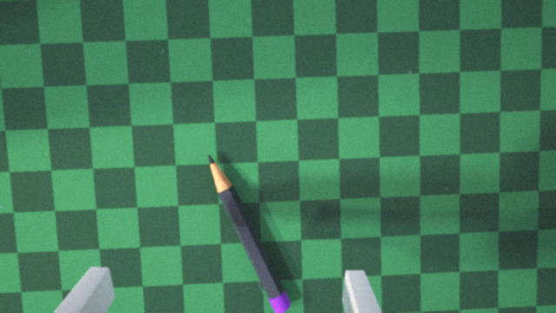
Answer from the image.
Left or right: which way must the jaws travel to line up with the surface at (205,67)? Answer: left
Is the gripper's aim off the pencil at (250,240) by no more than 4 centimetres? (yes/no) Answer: yes
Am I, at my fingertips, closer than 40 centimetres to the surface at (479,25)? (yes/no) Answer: yes
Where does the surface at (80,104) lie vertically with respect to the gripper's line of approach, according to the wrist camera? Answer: 5.6 centimetres up
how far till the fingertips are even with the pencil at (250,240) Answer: approx. 4.9 centimetres
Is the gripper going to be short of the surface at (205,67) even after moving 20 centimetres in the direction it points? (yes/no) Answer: no
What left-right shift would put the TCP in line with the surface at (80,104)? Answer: 9.1 centimetres to the left
